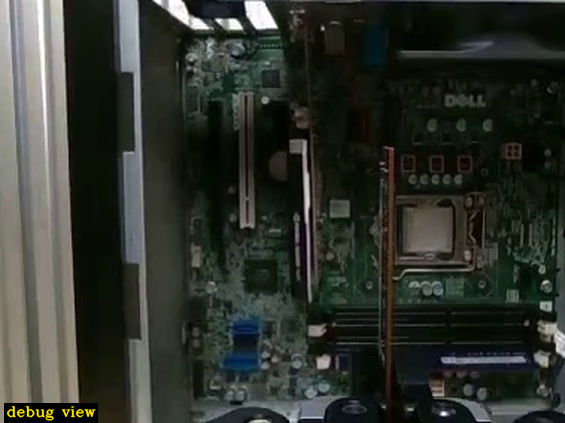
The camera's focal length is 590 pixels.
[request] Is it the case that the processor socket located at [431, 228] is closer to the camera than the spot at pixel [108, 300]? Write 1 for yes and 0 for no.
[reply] 0
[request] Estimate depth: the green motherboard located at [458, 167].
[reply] 37.2 centimetres
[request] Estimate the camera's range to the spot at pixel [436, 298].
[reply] 39.1 centimetres
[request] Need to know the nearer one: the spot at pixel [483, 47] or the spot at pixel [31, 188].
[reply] the spot at pixel [483, 47]
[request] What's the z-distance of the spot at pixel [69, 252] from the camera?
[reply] 41.6 centimetres
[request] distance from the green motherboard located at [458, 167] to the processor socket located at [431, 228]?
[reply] 4.3 centimetres
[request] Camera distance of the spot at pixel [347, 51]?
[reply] 36.3 centimetres
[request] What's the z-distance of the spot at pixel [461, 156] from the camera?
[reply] 37.0 centimetres
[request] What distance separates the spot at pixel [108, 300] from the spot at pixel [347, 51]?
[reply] 21.2 centimetres
